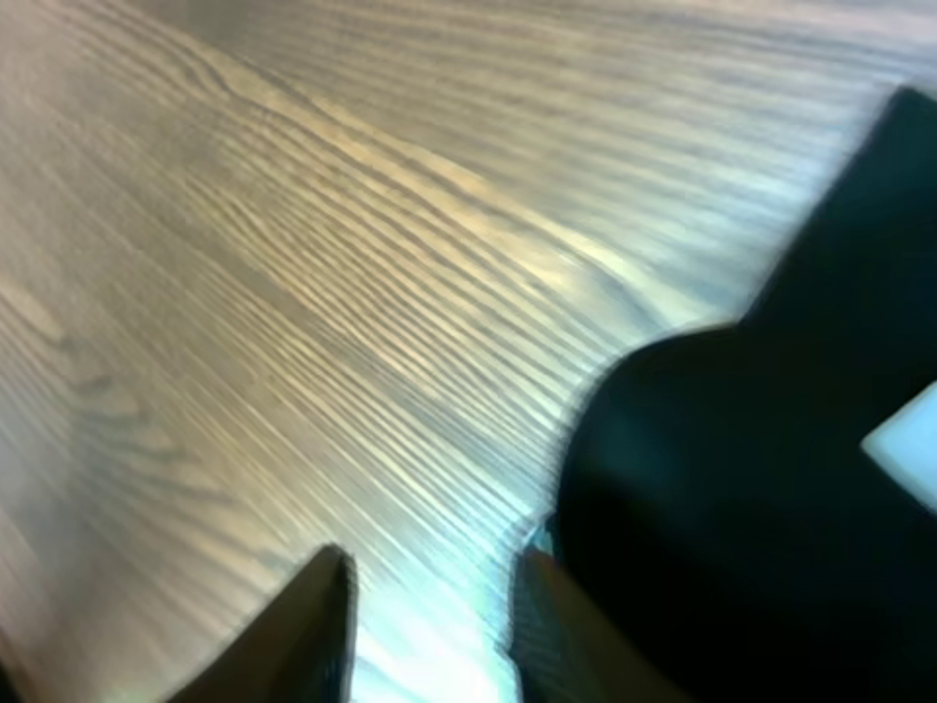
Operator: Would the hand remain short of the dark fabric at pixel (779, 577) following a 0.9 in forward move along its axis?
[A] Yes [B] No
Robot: [A]
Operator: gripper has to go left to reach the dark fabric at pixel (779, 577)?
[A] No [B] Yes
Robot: [A]
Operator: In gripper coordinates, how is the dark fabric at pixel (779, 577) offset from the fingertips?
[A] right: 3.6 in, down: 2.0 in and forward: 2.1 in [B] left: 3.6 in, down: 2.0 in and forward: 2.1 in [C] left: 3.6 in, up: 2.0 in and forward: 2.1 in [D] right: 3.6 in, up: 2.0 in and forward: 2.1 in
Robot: [A]
